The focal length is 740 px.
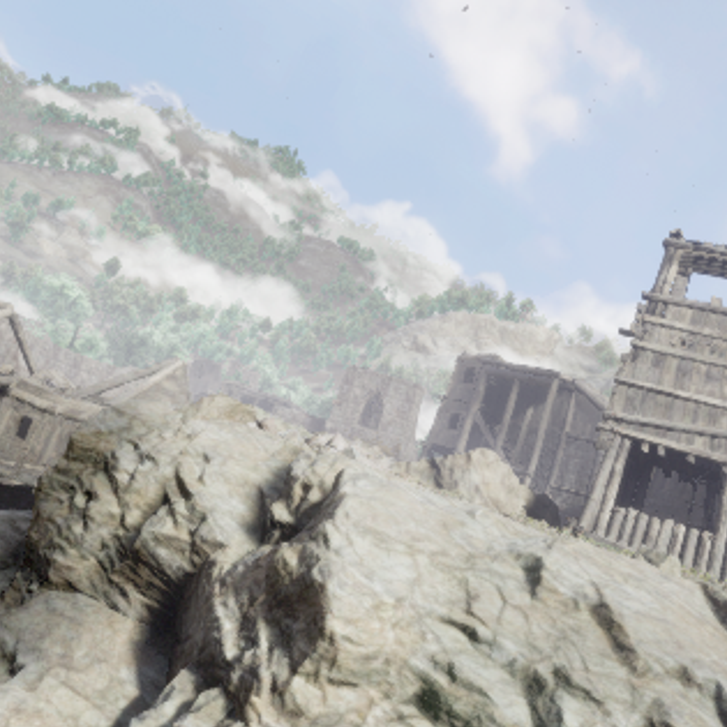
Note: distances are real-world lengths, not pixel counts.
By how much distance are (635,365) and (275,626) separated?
11976 mm

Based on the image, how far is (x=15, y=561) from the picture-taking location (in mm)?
16494

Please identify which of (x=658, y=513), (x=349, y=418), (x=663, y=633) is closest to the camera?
(x=663, y=633)

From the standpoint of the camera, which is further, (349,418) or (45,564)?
(349,418)

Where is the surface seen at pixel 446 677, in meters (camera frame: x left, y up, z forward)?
(-1.10, -3.97, 9.45)

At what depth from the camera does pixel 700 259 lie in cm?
1970

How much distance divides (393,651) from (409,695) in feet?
1.84

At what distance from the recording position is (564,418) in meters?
39.8

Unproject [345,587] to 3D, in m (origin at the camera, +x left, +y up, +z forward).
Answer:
(0.18, -2.93, 9.87)

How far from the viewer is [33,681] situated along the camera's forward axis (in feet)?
40.0

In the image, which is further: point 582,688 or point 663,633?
point 663,633

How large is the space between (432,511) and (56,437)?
2329 centimetres

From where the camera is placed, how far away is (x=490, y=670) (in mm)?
9650

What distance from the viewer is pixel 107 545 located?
14424 millimetres

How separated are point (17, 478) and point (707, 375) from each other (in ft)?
78.1

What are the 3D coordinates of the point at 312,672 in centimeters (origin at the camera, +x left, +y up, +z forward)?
(57, -384, 947)

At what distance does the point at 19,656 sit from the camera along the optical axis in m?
12.8

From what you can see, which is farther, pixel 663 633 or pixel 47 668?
pixel 47 668

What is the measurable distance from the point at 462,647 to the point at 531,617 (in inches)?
44.3

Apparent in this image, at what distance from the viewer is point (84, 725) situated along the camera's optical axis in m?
11.6

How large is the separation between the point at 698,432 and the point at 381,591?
10.7 metres

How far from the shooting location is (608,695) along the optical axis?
30.2 feet

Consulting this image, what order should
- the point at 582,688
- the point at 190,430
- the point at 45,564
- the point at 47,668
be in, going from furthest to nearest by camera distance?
the point at 190,430 → the point at 45,564 → the point at 47,668 → the point at 582,688
